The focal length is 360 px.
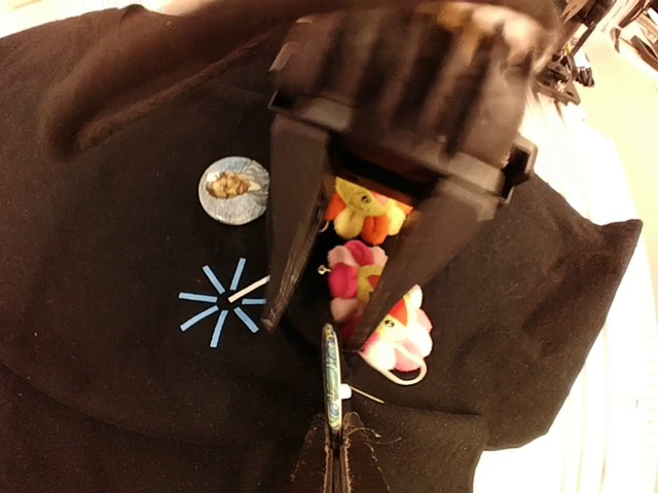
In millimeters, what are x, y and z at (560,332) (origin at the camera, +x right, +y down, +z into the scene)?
(147, 54, 195)

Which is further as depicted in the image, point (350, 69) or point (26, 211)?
point (26, 211)

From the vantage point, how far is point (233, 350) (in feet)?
0.566

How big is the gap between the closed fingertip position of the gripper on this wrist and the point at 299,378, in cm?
8.1

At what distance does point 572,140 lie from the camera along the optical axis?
0.943 feet

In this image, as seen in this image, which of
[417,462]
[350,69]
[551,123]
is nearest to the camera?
[350,69]

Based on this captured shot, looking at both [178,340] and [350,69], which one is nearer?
[350,69]

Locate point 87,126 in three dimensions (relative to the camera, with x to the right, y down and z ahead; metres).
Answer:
(-0.166, -0.083, 0.201)

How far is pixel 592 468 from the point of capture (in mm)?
177

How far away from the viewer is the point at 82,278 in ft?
0.555

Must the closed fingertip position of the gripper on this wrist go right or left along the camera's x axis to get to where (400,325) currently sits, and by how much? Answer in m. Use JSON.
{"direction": "right", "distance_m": 0.030}

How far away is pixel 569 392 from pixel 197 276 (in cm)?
23.3

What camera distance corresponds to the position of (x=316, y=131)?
11.2 centimetres

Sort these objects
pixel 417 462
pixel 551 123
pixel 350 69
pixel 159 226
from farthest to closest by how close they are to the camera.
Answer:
pixel 551 123, pixel 159 226, pixel 417 462, pixel 350 69

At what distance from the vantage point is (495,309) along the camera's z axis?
199mm

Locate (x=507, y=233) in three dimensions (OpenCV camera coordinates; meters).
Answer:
(0.116, -0.009, 0.219)

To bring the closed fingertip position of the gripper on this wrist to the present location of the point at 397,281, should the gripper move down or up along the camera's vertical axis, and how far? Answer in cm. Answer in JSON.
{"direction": "up", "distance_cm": 3.9}

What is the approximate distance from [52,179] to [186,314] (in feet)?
0.432

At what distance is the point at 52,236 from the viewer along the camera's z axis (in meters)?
0.173

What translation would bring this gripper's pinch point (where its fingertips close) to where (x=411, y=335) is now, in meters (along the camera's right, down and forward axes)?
(0.035, -0.012, 0.061)

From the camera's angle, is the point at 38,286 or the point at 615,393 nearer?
the point at 38,286

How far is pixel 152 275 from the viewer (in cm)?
17.8

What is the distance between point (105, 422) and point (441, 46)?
0.216 metres

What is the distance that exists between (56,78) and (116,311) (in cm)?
20.5

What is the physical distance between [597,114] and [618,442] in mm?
345

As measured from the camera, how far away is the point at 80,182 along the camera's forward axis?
0.188m

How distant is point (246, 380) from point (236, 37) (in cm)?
24.5
